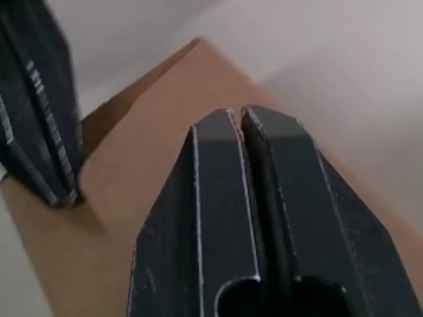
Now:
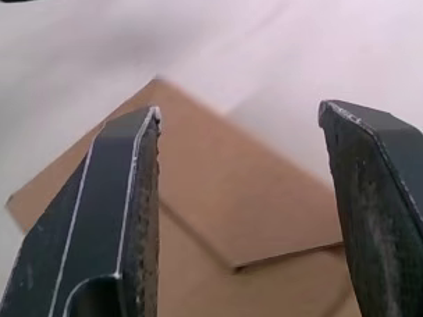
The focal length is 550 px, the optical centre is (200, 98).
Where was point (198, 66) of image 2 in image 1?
[232, 18]
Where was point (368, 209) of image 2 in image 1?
on the gripper
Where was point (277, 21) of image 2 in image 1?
out of view
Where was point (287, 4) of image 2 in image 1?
out of view
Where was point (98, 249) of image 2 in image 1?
on the gripper
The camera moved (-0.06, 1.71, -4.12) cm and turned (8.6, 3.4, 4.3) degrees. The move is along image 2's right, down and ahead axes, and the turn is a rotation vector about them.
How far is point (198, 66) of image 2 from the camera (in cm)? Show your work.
Same point in image 1: (232, 18)
Lens distortion: small
Without the rotation = (232, 18) rotated by (-8.6, -3.4, -4.3) degrees = (196, 100)
Parallax in y = 100 - 66 = 34 px
Pixels from centre = 100 - 98 = 2 px
Depth = (focal length · move down - pixels from centre · move ahead) / parallax = (550 · 1.71 - 2 · (-4.12)) / 34 = (940.5 - (-8.24)) / 34 = 948.74 / 34 = 27.9 cm
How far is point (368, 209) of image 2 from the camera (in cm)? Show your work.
Same point in image 1: it moves with the camera, so can't triangulate
Depth by eye ≈ 7.6 cm
